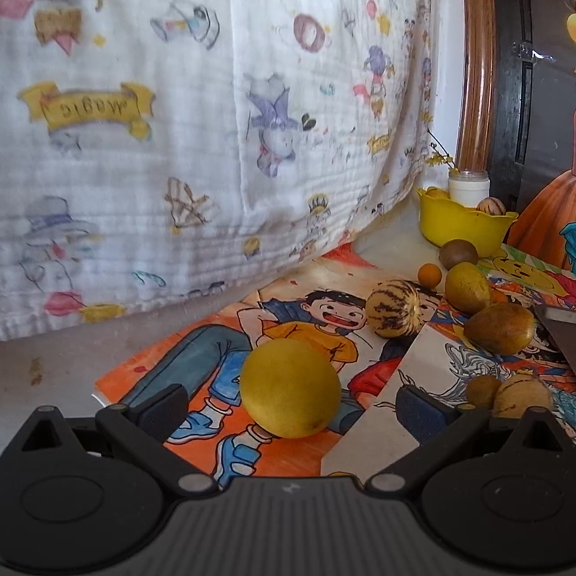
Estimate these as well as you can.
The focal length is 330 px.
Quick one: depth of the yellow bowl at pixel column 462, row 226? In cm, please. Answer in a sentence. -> The yellow bowl at pixel column 462, row 226 sits 49.4 cm from the camera.
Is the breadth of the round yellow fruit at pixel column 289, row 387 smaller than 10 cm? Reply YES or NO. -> YES
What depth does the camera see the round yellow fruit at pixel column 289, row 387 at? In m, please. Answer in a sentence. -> From where the picture was taken, the round yellow fruit at pixel column 289, row 387 is about 0.163 m away.
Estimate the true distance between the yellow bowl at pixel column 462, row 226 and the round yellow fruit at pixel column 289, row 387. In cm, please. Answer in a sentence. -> Between the yellow bowl at pixel column 462, row 226 and the round yellow fruit at pixel column 289, row 387, the distance is 47.7 cm.
